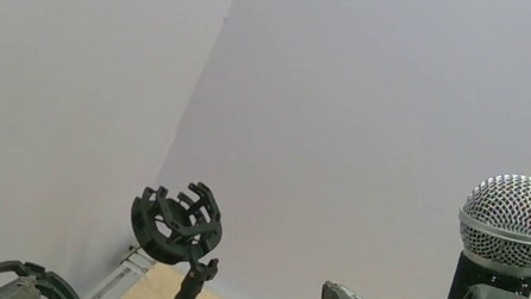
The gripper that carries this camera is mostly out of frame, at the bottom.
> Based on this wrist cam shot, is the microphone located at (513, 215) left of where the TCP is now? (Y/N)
N
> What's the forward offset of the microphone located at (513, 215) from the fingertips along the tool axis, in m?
0.087 metres
